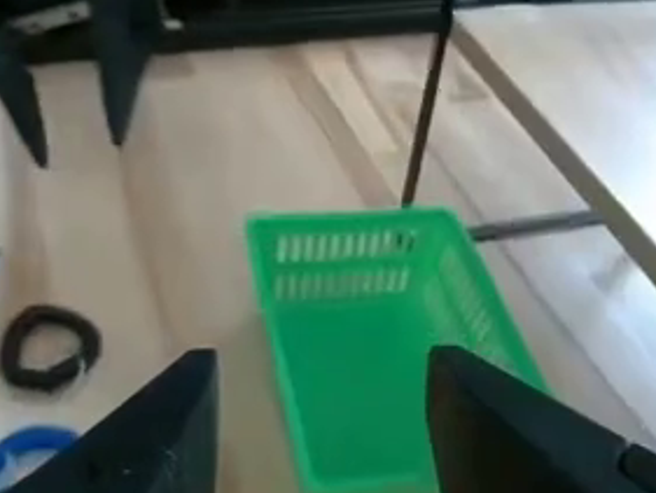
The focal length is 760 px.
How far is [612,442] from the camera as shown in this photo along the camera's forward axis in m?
0.08

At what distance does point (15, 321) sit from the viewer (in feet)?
1.22

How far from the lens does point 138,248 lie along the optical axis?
1.422ft

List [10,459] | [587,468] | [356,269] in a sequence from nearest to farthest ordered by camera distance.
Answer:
[587,468] < [10,459] < [356,269]

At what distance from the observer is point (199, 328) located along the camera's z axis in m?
0.40

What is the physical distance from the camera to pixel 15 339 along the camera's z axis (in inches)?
14.37

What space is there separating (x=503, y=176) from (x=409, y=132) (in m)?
0.07

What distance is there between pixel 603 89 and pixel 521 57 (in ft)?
0.12

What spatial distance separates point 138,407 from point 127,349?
31.0cm

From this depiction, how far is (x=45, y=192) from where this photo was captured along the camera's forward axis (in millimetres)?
457

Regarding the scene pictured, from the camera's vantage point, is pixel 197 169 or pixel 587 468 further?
pixel 197 169

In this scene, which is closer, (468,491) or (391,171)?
(468,491)

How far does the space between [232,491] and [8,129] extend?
0.990 feet

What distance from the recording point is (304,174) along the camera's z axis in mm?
505

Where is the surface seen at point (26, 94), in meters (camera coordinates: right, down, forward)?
(-0.149, -0.075, 0.366)

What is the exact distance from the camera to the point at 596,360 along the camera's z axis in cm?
42.2

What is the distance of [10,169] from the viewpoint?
0.47 metres

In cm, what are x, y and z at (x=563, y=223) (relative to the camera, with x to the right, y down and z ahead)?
(15.0, -1.5, 50.3)

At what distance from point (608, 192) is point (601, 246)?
21.6 cm

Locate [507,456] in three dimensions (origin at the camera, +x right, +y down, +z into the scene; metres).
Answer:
(0.019, 0.022, 0.081)

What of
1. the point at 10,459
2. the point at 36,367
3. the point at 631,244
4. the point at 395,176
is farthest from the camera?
the point at 395,176

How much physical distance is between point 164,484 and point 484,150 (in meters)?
0.51

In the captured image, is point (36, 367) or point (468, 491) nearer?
point (468, 491)
